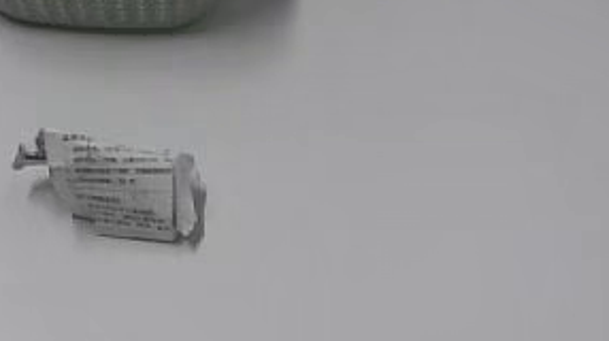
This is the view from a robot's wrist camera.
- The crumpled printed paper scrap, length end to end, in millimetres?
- 66 mm
